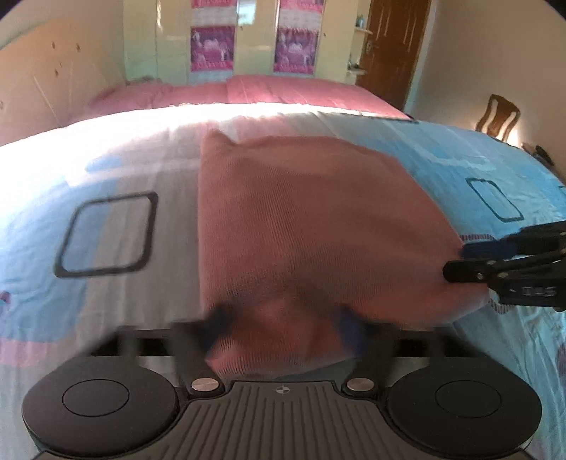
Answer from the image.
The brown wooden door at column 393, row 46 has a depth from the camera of 2.259 metres.
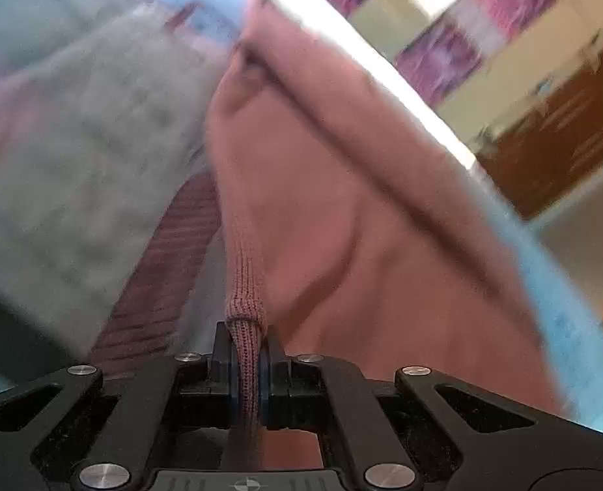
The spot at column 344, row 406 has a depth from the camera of 0.084 metres.
